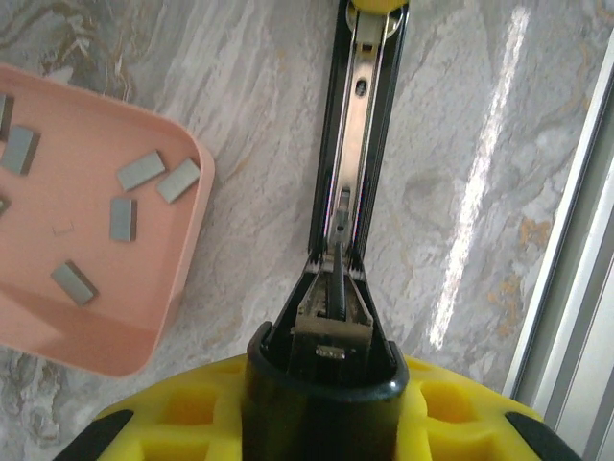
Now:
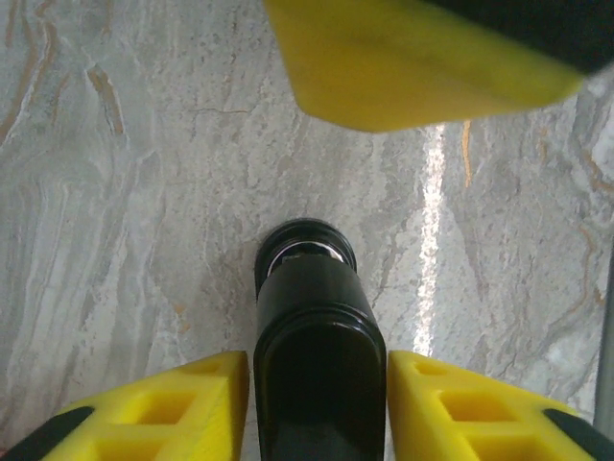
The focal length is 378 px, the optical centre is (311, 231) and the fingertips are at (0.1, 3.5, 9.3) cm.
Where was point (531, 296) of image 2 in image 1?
[532, 91]
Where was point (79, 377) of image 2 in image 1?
[208, 92]
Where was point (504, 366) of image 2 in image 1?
[501, 141]
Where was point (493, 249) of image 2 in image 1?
[508, 49]
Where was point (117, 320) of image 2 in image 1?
[239, 55]
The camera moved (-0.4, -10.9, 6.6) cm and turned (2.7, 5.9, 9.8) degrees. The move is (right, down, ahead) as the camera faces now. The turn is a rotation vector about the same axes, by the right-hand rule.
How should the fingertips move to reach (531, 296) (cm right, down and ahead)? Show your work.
In image 1: (532, 91)
Lens distortion: small
Corrected for the turn = (532, 91) rotated by (-2.7, -5.9, -9.8) degrees = (456, 87)
Disparity in y = 87 - 296 = -209 px
Pixels from centre = 87 - 231 = -144 px
Depth = (focal length * move down - pixels from centre * move ahead) / disparity = (378 * (-10.9) - (-144) * 6.6) / (-209) = (-4120.2 - (-950.4)) / (-209) = -3169.8 / (-209) = 15.2 cm
Right of the camera ≈ 9.0 cm
Down from the camera ≈ 2.7 cm
From the fingertips = (right, down, depth) - fingertips = (9.0, 2.7, 15.2) - (0.1, 3.5, 9.3) = (8.9, -0.8, 5.9) cm
If I closed now, would that point be between the fingertips? no
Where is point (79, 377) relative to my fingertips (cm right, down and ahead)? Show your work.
In image 1: (208, 92)
Lens distortion: small
Corrected for the turn = (208, 92) rotated by (-2.7, -5.9, -9.8) degrees = (145, 130)
Disparity in y = 130 - 377 = -247 px
Pixels from centre = 130 - 231 = -101 px
Depth = (focal length * move down - pixels from centre * move ahead) / disparity = (378 * (-10.9) - (-101) * 6.6) / (-247) = (-4120.2 - (-666.6)) / (-247) = -3453.6 / (-247) = 14.0 cm
Right of the camera = (x - centre x) * depth / focal length = (79 - 311) * 14.0 / 378 = -8.6 cm
Down from the camera = (y - centre y) * depth / focal length = (377 - 231) * 14.0 / 378 = 5.4 cm
From the fingertips = (right, down, depth) - fingertips = (-8.6, 5.4, 14.0) - (0.1, 3.5, 9.3) = (-8.7, 1.9, 4.7) cm
If I closed now, would that point be between the fingertips? no
